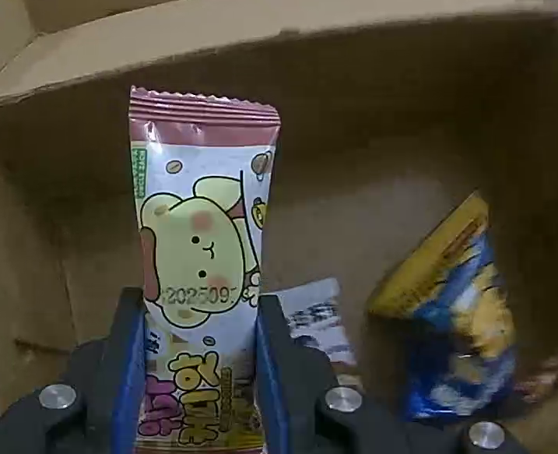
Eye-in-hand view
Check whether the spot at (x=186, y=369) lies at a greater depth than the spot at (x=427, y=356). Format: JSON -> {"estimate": false}
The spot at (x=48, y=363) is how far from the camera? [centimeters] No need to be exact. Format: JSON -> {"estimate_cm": 17}
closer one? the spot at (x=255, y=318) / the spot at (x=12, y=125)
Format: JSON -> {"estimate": "spot at (x=255, y=318)"}
